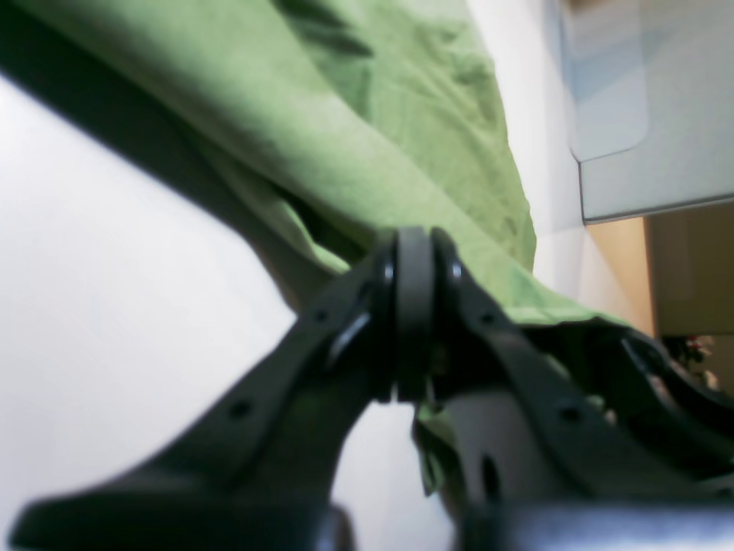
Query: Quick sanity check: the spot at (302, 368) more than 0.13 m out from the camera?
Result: no
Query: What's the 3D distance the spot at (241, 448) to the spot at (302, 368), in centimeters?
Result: 1.8 cm
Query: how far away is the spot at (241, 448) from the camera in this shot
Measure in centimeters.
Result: 5.6 cm
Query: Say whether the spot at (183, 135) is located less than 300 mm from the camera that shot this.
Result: yes
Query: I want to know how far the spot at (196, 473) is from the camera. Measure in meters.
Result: 0.053 m
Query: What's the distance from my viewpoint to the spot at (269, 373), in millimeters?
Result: 71 mm
